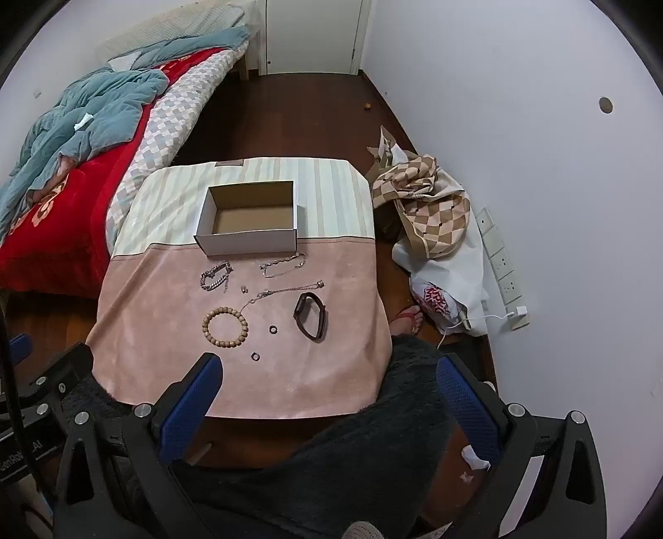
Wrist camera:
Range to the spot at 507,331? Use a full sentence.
The spot at 507,331 has a depth from the camera of 71.5 cm.
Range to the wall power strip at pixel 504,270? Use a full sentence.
The wall power strip at pixel 504,270 has a depth from the camera of 72.3 cm.
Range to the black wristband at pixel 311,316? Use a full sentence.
The black wristband at pixel 311,316 has a depth from the camera of 42.6 cm.
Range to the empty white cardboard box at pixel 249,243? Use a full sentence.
The empty white cardboard box at pixel 249,243 has a depth from the camera of 43.3 cm.
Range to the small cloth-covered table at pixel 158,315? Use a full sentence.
The small cloth-covered table at pixel 158,315 has a depth from the camera of 39.4 cm.
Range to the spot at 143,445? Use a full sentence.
The spot at 143,445 has a depth from the camera of 4.6 cm.
